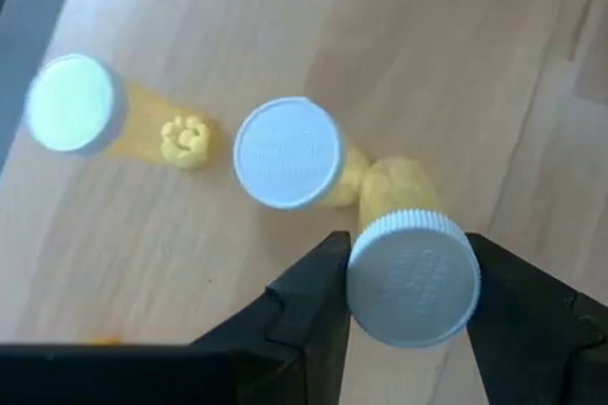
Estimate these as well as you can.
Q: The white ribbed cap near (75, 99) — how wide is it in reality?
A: 27mm
